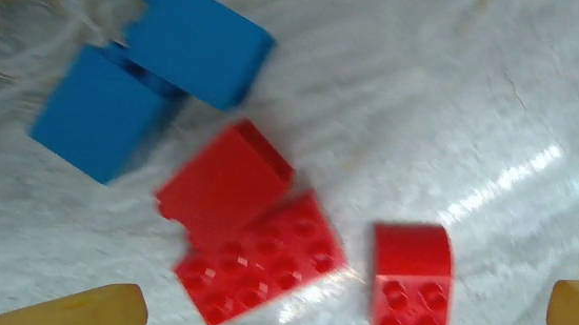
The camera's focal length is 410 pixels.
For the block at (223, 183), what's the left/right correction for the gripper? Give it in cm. 4.3 cm to the left
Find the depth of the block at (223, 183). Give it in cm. ~14.7 cm
